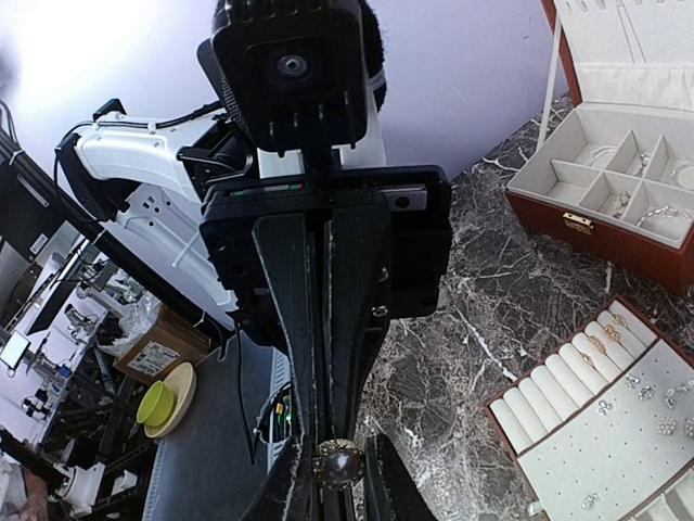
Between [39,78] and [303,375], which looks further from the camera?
[39,78]

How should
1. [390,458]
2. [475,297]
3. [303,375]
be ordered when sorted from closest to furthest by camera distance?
[390,458] → [303,375] → [475,297]

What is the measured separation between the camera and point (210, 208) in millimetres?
136

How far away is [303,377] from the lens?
10.1cm

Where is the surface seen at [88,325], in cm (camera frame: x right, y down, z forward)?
(-253.5, 64.9, 317.4)

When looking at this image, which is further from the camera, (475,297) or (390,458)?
(475,297)

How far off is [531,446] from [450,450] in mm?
88

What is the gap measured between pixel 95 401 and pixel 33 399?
2.039 feet

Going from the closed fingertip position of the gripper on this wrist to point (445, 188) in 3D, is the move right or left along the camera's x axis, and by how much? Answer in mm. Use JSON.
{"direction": "right", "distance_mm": 42}

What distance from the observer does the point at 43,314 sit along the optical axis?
0.746 m

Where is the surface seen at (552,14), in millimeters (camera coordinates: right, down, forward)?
(269, -307, 338)

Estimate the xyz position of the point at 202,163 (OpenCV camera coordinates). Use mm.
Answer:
(-93, -68, 241)

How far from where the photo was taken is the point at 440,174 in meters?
0.140

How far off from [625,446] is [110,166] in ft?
1.622

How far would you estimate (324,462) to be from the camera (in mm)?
77

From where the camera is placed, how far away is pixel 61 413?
242.0cm

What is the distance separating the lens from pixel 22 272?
115.75 inches

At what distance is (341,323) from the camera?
0.350ft

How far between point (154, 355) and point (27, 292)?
141.59 inches

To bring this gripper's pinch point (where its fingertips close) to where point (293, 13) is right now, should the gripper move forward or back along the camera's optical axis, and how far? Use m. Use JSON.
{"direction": "back", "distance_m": 0.026}

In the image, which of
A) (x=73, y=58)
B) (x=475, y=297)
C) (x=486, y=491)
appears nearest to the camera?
(x=486, y=491)

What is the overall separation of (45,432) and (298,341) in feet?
11.556

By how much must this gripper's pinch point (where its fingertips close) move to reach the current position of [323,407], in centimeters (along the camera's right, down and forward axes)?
(-0.4, -1.2, 0.4)

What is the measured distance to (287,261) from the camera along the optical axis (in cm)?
11.7

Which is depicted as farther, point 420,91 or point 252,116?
point 420,91

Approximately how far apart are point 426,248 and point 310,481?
106mm

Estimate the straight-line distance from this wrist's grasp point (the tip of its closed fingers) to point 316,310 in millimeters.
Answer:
41
